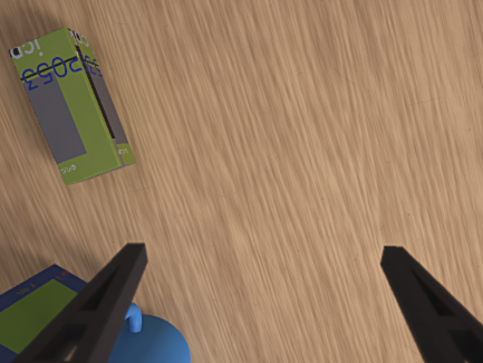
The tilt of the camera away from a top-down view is 9°.
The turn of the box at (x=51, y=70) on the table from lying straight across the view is 71°.
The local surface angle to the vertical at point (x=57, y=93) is 90°.
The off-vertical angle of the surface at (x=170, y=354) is 1°.
